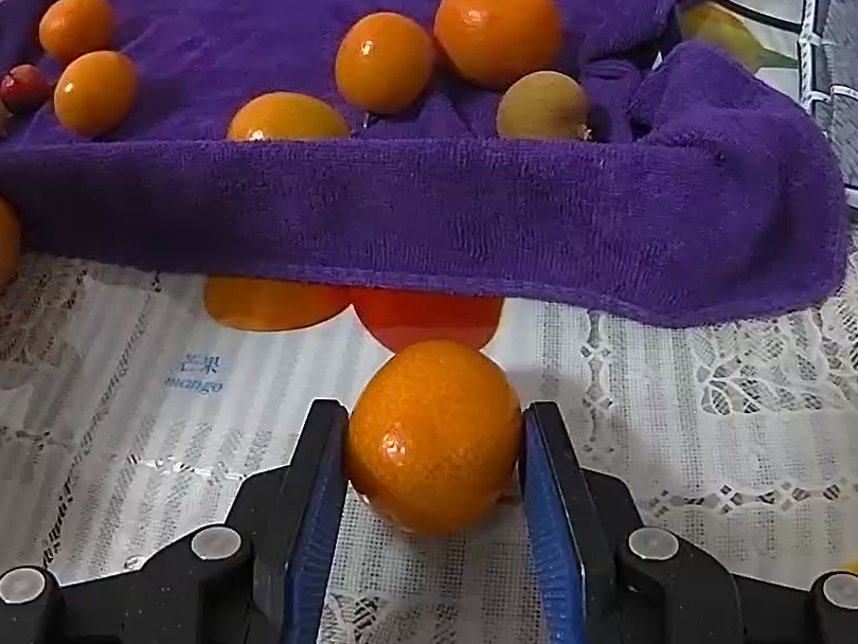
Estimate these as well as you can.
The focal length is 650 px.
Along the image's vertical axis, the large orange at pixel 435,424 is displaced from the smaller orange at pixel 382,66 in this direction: down.
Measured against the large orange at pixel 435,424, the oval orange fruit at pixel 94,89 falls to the left in the image.
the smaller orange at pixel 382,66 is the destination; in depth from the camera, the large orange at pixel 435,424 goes farther
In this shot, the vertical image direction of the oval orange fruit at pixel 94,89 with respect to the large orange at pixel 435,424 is up.
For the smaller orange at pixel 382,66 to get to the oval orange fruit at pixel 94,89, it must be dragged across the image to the left.
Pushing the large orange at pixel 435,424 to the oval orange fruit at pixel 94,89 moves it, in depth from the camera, farther
